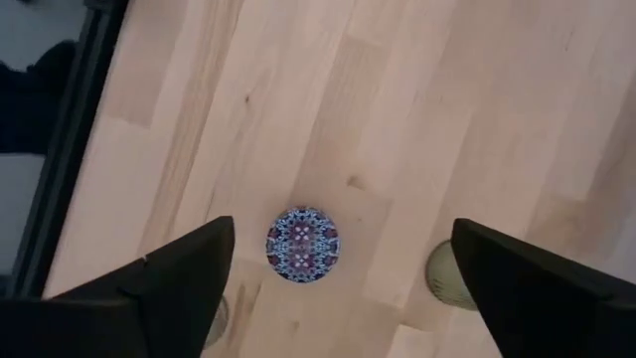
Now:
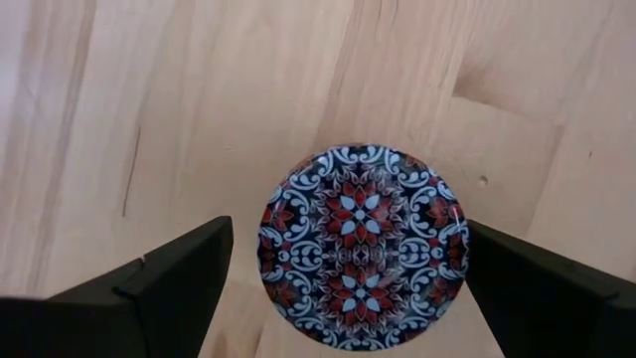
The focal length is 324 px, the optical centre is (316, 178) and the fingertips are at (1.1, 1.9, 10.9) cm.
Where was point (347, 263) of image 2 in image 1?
[297, 249]
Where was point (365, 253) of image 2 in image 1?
[303, 246]
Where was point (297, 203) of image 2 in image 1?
[280, 229]
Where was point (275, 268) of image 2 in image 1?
[272, 251]
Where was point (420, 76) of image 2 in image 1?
[333, 175]
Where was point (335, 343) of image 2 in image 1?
[292, 278]
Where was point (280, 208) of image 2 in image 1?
[275, 230]
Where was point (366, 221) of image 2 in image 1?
[304, 235]
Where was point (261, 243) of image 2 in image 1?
[268, 242]
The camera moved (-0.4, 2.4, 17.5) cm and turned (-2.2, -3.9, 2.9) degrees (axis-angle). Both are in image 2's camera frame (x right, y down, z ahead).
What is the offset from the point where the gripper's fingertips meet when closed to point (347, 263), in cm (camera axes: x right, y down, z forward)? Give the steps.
Same point in image 1: (297, 249)
Lens distortion: small
With the camera's turn undone = (297, 249) rotated by (2.2, 3.9, -2.9) degrees = (322, 236)
Disparity in y = 236 - 263 = -27 px
Pixels from centre = 236 - 178 = 58 px
Depth = (focal length · move down - pixels from centre · move ahead) / disparity = (324 · 2.4 - 58 · 17.5) / (-27) = (777.6 - 1015) / (-27) = -237.4 / (-27) = 8.8 cm
Right of the camera = (x - centre x) · depth / focal length = (347 - 316) · 8.8 / 324 = 0.8 cm
Down from the camera = (y - centre y) · depth / focal length = (263 - 178) · 8.8 / 324 = 2.3 cm
From the fingertips = (right, down, depth) - fingertips = (0.8, 2.3, 8.8) - (1.1, 1.9, 10.9) = (-0.3, 0.4, -2.1) cm
Is that point where the fingertips would close? yes
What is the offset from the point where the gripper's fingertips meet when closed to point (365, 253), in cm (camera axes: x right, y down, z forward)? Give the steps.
Same point in image 1: (303, 246)
Lens distortion: small
With the camera's turn undone = (303, 246) rotated by (2.2, 3.9, -2.9) degrees = (328, 233)
Disparity in x = 328 - 365 = -37 px
Pixels from centre = 328 - 316 = 12 px
Depth = (focal length · move right - pixels from centre · move ahead) / disparity = (324 · (-0.4) - 12 · 17.5) / (-37) = (-129.6 - 210) / (-37) = -339.6 / (-37) = 9.2 cm
Right of the camera = (x - centre x) · depth / focal length = (365 - 316) · 9.2 / 324 = 1.4 cm
Down from the camera = (y - centre y) · depth / focal length = (253 - 178) · 9.2 / 324 = 2.1 cm
From the fingertips = (right, down, depth) - fingertips = (1.4, 2.1, 9.2) - (1.1, 1.9, 10.9) = (0.3, 0.2, -1.7) cm
Is that point where the fingertips would close? yes
